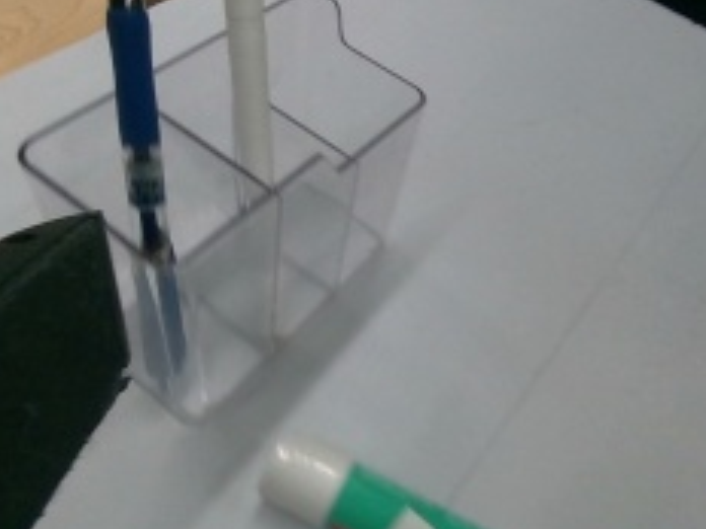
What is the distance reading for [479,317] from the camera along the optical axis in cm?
29.6

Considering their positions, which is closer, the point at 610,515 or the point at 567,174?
the point at 610,515

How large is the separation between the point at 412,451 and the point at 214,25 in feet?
0.916

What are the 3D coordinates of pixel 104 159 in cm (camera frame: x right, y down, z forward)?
(-7.7, -3.2, 21.3)

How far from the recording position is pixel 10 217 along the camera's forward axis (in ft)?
0.976

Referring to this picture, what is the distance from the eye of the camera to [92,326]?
8.5 cm

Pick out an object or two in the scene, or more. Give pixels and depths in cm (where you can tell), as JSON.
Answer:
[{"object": "white pen", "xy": [248, 62], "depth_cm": 23.1}, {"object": "blue pen", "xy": [135, 135], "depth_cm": 20.4}, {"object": "clear plastic organizer", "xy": [357, 168]}]

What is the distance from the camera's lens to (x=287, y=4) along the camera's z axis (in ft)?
0.810

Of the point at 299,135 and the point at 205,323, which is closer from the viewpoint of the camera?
the point at 205,323

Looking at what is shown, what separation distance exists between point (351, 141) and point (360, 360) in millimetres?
91

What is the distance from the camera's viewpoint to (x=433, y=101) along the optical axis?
38.4 centimetres

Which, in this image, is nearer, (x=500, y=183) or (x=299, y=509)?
(x=299, y=509)

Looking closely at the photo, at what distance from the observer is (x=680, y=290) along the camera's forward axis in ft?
1.054

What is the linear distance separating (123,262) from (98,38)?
0.248 meters

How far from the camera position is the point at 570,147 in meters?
0.376

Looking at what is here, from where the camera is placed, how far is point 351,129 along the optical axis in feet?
0.904

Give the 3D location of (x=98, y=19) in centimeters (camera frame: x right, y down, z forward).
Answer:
(-15.4, -14.9, 42.1)

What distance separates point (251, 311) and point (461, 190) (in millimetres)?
159
